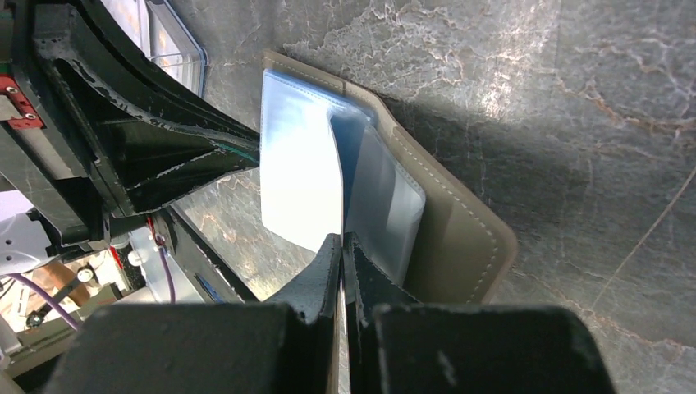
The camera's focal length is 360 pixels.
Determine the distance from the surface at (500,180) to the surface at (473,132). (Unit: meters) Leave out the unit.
0.018
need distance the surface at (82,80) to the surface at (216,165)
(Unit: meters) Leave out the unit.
0.077
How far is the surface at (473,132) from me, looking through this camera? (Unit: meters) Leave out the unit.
0.118
